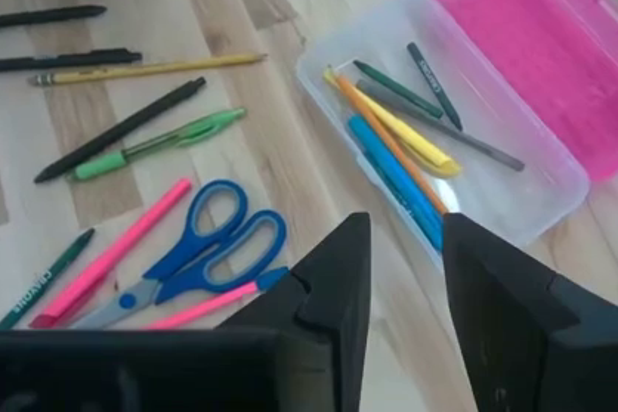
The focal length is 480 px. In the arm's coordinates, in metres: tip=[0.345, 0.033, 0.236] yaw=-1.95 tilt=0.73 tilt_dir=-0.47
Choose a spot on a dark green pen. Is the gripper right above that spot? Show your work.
Dark green pen: pixel (33, 294)
Where the gripper would land: (348, 300)
Gap right in the picture ≈ -0.216 m
Gap up in the picture ≈ 0.001 m
Picture right, in the arm's axes = (cos(yaw), sin(yaw)) = (cos(-1.95), sin(-1.95)) = (-0.370, -0.929)
Picture up, in the arm's axes = (-sin(yaw), cos(yaw)) = (0.929, -0.370)
Move = gap right · picture right + gap up · picture up = -0.216 · (-0.370, -0.929) + 0.001 · (0.929, -0.370) = (0.081, 0.200) m
Target = tip + move = (0.345, 0.033) + (0.081, 0.200) = (0.426, 0.233) m
Length of the move = √(0.081² + 0.200²) = 0.216 m
Lined up (within 0.02 m)? 0.216 ≥ 0.02, so no
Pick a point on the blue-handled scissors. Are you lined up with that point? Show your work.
Blue-handled scissors: pixel (178, 273)
Where the gripper would land: (348, 300)
Gap right in the picture ≈ -0.120 m
Gap up in the picture ≈ 0.016 m
Picture right, in the arm's axes = (cos(yaw), sin(yaw)) = (cos(-1.95), sin(-1.95)) = (-0.370, -0.929)
Picture up, in the arm's axes = (-sin(yaw), cos(yaw)) = (0.929, -0.370)
Move = gap right · picture right + gap up · picture up = -0.120 · (-0.370, -0.929) + 0.016 · (0.929, -0.370) = (0.059, 0.106) m
Target = tip + move = (0.345, 0.033) + (0.059, 0.106) = (0.404, 0.139) m
Length of the move = √(0.059² + 0.106²) = 0.121 m
Lined up (within 0.02 m)? 0.121 ≥ 0.02, so no
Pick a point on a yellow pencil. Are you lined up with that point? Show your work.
Yellow pencil: pixel (110, 73)
Where the gripper would land: (348, 300)
Gap right in the picture ≈ -0.198 m
Gap up in the picture ≈ 0.174 m
Picture right, in the arm's axes = (cos(yaw), sin(yaw)) = (cos(-1.95), sin(-1.95)) = (-0.370, -0.929)
Picture up, in the arm's axes = (-sin(yaw), cos(yaw)) = (0.929, -0.370)
Move = gap right · picture right + gap up · picture up = -0.198 · (-0.370, -0.929) + 0.174 · (0.929, -0.370) = (0.235, 0.120) m
Target = tip + move = (0.345, 0.033) + (0.235, 0.120) = (0.580, 0.153) m
Length of the move = √(0.235² + 0.120²) = 0.264 m
Lined up (within 0.02 m)? 0.264 ≥ 0.02, so no
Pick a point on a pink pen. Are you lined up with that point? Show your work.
Pink pen: pixel (70, 300)
Where the gripper would land: (348, 300)
Gap right in the picture ≈ -0.189 m
Gap up in the picture ≈ -0.003 m
Picture right, in the arm's axes = (cos(yaw), sin(yaw)) = (cos(-1.95), sin(-1.95)) = (-0.370, -0.929)
Picture up, in the arm's axes = (-sin(yaw), cos(yaw)) = (0.929, -0.370)
Move = gap right · picture right + gap up · picture up = -0.189 · (-0.370, -0.929) + (-0.003) · (0.929, -0.370) = (0.067, 0.177) m
Target = tip + move = (0.345, 0.033) + (0.067, 0.177) = (0.412, 0.210) m
Length of the move = √(0.067² + 0.177²) = 0.189 m
Lined up (within 0.02 m)? 0.189 ≥ 0.02, so no
